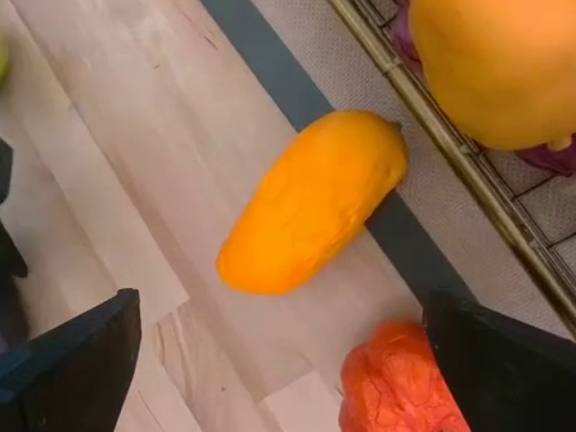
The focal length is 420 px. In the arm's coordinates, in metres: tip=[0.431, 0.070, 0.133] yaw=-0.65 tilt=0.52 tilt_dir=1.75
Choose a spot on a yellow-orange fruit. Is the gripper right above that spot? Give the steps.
Yellow-orange fruit: at (311, 199)
Where the gripper would land: (362, 264)
Offset right in the image ≈ -0.016 m
Offset up in the image ≈ 0.034 m
Image right, in the arm's axes = (cos(yaw), sin(yaw)) = (cos(-0.65), sin(-0.65)) = (0.796, -0.605)
Image up, in the arm's axes = (-sin(yaw), cos(yaw)) = (0.605, 0.796)
Move = offset right × image right + offset up × image up = -0.016 × (0.796, -0.605) + 0.034 × (0.605, 0.796) = (0.008, 0.037) m
New position = tip + move = (0.431, 0.070) + (0.008, 0.037) = (0.439, 0.107) m
Distance to move = √(0.008² + 0.037²) = 0.038 m
Lined up (within 0.02 m)? 0.038 ≥ 0.02, so no
